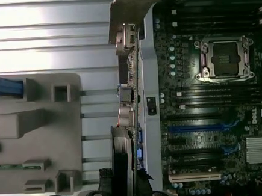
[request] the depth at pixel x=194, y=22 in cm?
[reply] Depth: 41.1 cm.
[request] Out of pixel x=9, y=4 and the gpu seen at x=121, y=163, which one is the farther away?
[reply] Pixel x=9, y=4, by depth.
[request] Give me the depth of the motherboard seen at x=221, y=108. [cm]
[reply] I'd estimate 41.7 cm.
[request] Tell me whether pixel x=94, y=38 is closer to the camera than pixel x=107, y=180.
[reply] Nope.
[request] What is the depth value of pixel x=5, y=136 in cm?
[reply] Estimated at 26.1 cm.
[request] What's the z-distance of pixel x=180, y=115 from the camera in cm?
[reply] Roughly 40.9 cm.
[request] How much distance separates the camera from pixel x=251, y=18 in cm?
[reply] Roughly 41.8 cm from the viewpoint.
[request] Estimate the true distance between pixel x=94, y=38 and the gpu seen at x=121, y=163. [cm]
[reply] It comes to 31.9 cm.
